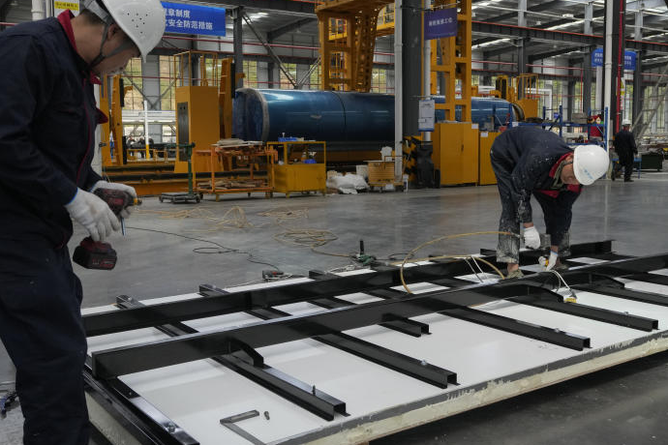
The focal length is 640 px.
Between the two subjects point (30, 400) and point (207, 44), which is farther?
point (207, 44)

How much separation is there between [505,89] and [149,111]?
48.9 ft

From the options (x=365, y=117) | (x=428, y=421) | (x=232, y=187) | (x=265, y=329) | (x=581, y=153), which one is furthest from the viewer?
(x=365, y=117)

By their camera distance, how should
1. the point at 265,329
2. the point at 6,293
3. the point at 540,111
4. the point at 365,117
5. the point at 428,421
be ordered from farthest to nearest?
the point at 540,111
the point at 365,117
the point at 265,329
the point at 428,421
the point at 6,293

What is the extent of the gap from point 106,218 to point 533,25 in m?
33.5

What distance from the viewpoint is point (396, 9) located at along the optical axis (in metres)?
13.9

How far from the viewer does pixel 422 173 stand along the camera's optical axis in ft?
49.5

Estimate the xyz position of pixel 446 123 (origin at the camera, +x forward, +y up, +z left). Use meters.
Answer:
(15.36, 2.39, -2.72)

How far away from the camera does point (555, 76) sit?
3796cm

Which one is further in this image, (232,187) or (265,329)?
(232,187)

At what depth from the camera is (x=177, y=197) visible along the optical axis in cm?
1229

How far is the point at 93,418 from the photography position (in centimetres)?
252

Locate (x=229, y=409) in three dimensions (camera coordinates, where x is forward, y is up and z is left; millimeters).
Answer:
(2384, -689, 381)

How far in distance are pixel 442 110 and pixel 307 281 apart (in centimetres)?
1356

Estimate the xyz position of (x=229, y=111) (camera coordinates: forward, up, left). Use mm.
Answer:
(15232, 2597, 2426)

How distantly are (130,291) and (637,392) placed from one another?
3.66 metres

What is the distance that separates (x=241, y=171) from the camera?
1377cm

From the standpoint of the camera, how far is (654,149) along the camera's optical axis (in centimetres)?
2734

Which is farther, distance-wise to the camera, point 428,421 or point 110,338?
point 110,338

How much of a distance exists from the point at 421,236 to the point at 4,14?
82.1 feet

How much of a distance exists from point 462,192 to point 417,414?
1178cm

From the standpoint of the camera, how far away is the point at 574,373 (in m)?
2.74

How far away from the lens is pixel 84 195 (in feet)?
6.16
